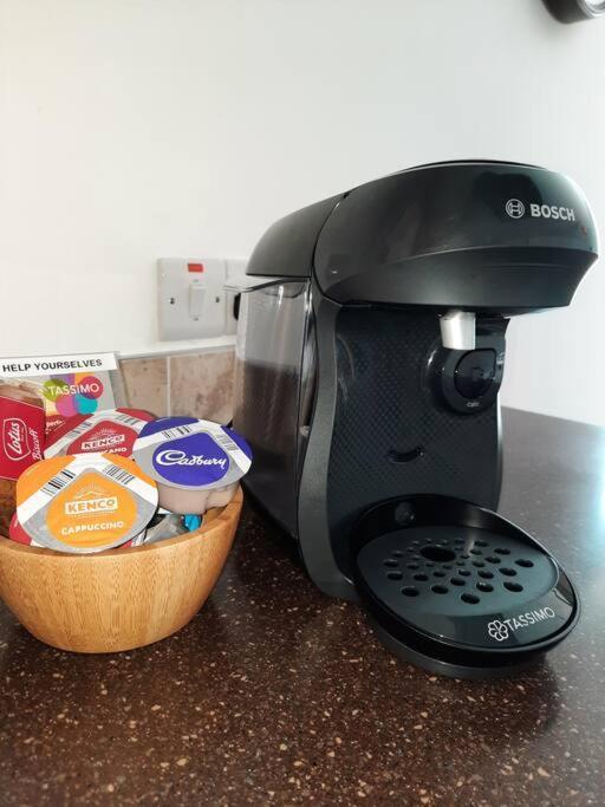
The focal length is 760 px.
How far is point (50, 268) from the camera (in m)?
0.543
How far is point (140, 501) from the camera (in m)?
0.362
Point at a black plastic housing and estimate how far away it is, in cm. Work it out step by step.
Pixel: (404, 388)
Edges: (401, 653), (415, 168)
Apparent size = √((415 − 401)² + (653 − 168)²) = 485 px
Actual size ≈ 27.0 cm
Distance = focal length × actual size / apparent size = 760 × 27.0 / 485 = 42.3 cm
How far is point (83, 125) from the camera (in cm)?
53.7
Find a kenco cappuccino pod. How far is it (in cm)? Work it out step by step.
Pixel: (85, 502)
Edges: (17, 505), (156, 499)
Apparent size = √((156 − 17)² + (505 − 499)²) = 139 px
Actual size ≈ 6.5 cm
Distance = focal length × actual size / apparent size = 760 × 6.5 / 139 = 35.5 cm
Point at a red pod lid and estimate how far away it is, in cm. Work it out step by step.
Pixel: (98, 433)
Edges: (46, 444), (155, 418)
Apparent size = √((155 − 46)² + (444 − 418)²) = 112 px
Actual size ≈ 6.1 cm
Distance = focal length × actual size / apparent size = 760 × 6.1 / 112 = 41.4 cm
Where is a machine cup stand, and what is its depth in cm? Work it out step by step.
Pixel: (460, 587)
Edges: (353, 538), (564, 637)
Apparent size = √((564 − 353)² + (637 − 538)²) = 233 px
Actual size ≈ 12.1 cm
Distance = focal length × actual size / apparent size = 760 × 12.1 / 233 = 39.5 cm
